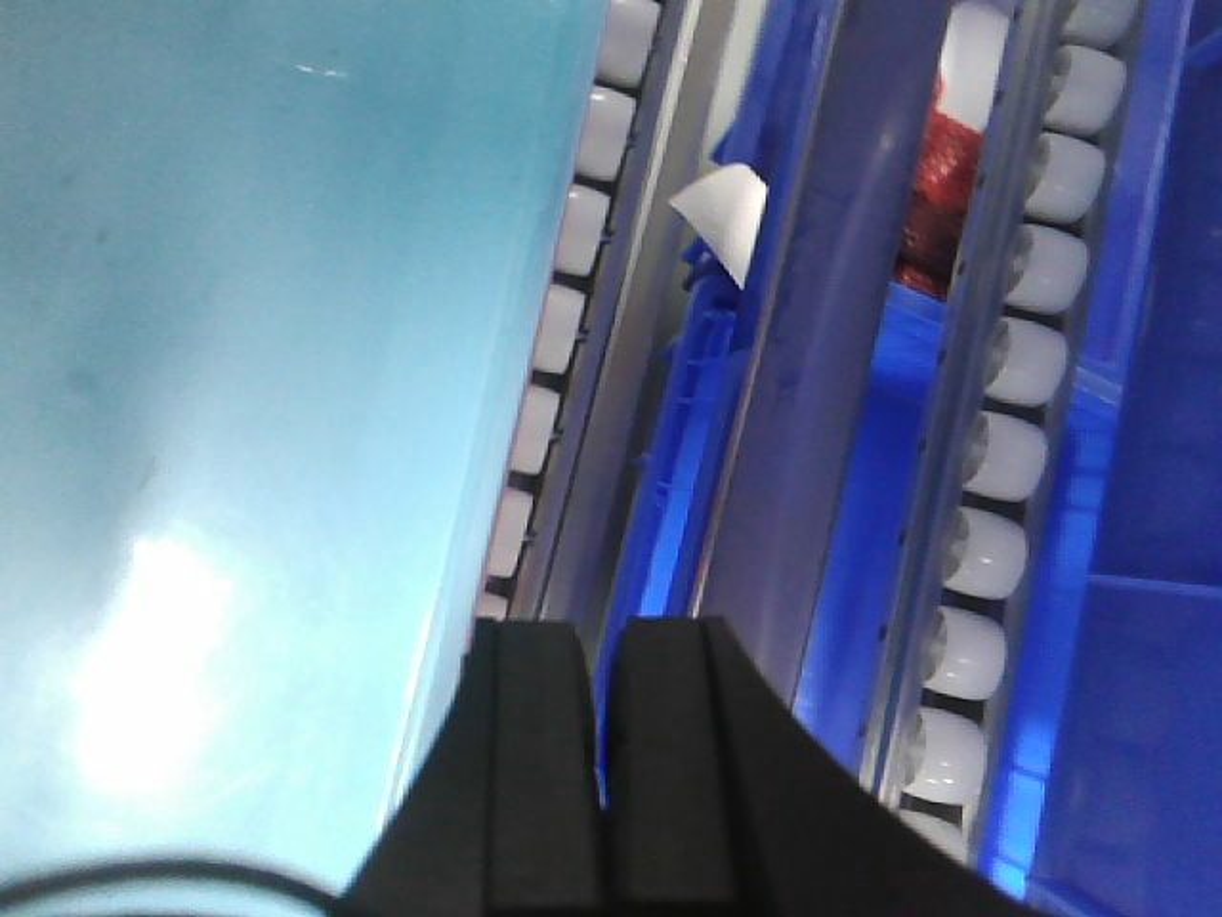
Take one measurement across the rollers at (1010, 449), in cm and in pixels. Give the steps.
Physical size ≈ 2.9 cm
Edge pixels: (999, 499), (1018, 419)
Apparent size = √((1018 - 999)² + (499 - 419)²) = 82 px
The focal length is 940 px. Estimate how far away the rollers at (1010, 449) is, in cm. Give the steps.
Distance = focal length · physical size / apparent size = 940 · 2.9 / 82 = 33.2 cm
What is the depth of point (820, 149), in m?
0.302
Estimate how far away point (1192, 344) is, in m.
0.311
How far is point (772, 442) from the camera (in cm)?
28.7
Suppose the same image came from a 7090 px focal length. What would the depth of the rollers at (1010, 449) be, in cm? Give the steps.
Distance = focal length · physical size / apparent size = 7090 · 2.9 / 82 = 250.7 cm
